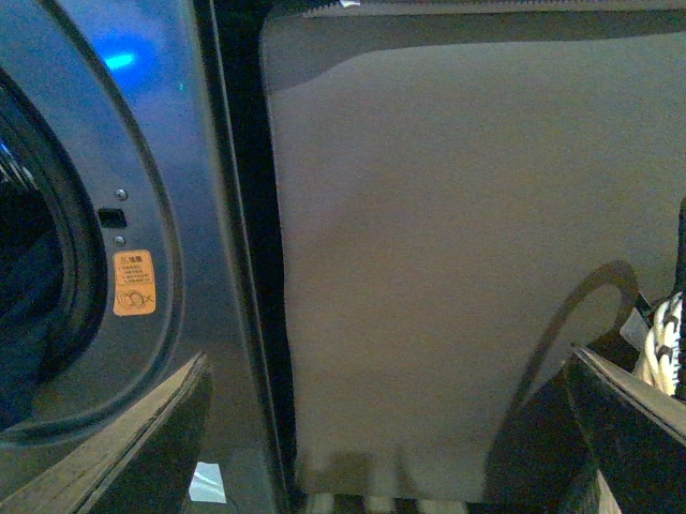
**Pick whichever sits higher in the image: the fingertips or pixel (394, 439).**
The fingertips

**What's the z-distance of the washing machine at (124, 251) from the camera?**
About 0.331 m

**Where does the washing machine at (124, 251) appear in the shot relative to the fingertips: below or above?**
Above

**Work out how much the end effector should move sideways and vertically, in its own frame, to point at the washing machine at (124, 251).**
0.179 m left, 0.089 m down

